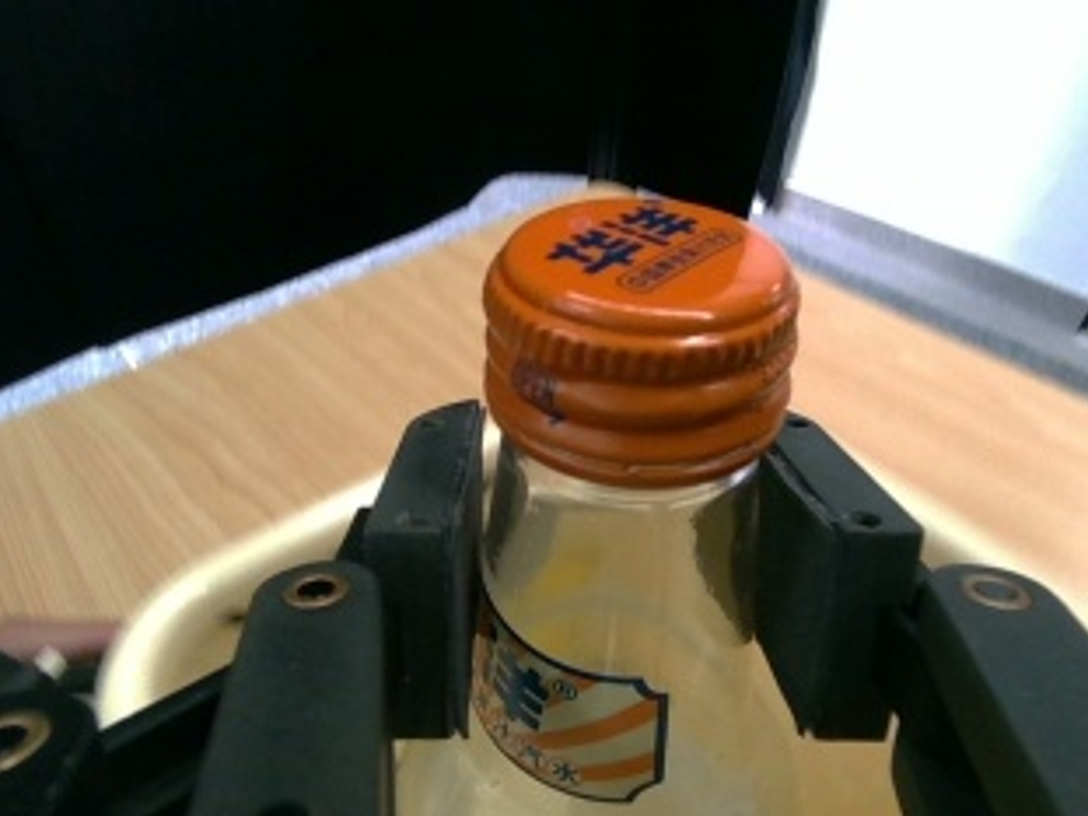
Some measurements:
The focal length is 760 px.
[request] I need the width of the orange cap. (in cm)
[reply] 3.0 centimetres
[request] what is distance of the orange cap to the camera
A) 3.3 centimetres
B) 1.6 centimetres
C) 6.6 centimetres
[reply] C)
